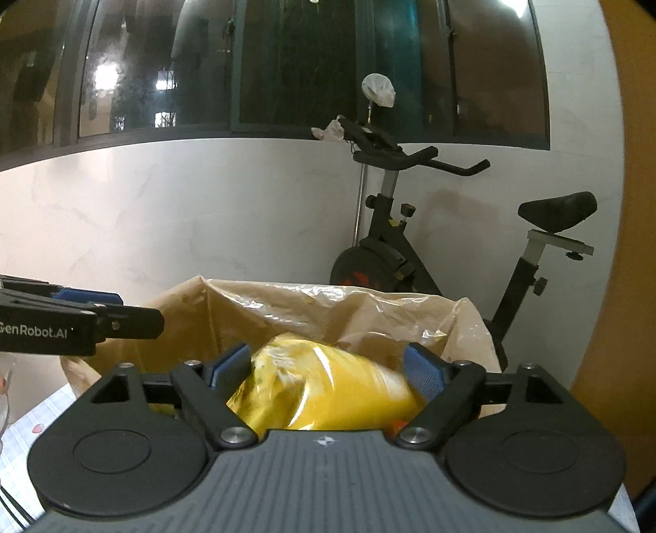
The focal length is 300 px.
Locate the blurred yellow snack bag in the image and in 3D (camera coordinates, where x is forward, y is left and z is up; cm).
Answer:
[328,394], at (11.2, -0.2, -4.7)

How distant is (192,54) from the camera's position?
1.02 metres

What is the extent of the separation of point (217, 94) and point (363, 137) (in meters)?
0.69

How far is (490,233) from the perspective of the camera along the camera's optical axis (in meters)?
1.06

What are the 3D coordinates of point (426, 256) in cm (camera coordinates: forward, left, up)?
(134.8, -46.9, 7.0)

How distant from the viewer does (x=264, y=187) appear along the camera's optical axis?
1.21 meters

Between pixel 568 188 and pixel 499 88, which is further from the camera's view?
pixel 499 88

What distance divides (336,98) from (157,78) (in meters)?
0.94

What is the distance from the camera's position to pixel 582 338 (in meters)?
0.78

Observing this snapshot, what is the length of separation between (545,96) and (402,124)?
0.82 metres

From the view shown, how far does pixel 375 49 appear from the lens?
147.8 cm

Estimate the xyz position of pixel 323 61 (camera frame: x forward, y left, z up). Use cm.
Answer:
(138.6, 0.3, 113.9)

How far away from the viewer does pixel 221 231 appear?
1141 mm

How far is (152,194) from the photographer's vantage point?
0.95 metres

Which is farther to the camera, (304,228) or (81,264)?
(304,228)

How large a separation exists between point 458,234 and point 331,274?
1.998 ft

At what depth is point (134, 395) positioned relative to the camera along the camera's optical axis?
0.06m

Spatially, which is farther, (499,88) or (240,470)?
(499,88)
